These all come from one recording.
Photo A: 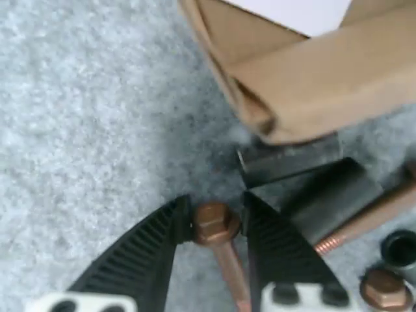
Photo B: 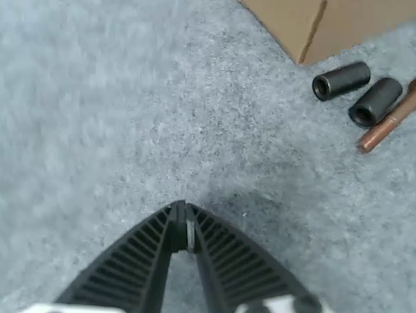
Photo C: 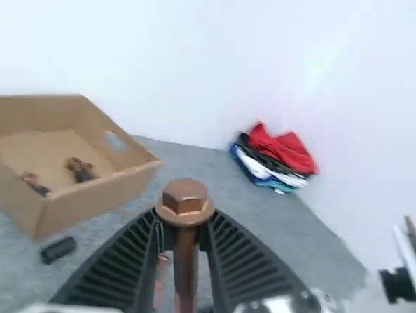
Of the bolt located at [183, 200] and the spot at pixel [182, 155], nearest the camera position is the bolt located at [183, 200].
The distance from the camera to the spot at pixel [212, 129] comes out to 75.5 cm.
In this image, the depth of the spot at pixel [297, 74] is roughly 78.7 cm.
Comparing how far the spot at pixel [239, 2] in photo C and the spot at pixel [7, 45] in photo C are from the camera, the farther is the spot at pixel [239, 2] in photo C.
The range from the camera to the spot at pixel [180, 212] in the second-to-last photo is 12.6 cm.
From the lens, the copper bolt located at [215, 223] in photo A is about 11.1 cm away.
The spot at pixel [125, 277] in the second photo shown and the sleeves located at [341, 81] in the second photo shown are 18.4 cm apart.
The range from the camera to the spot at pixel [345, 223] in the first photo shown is 11.9 cm.
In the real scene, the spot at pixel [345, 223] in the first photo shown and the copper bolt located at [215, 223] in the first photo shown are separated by 5.3 cm, point to point.
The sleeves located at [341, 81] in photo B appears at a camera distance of 21.0 cm.
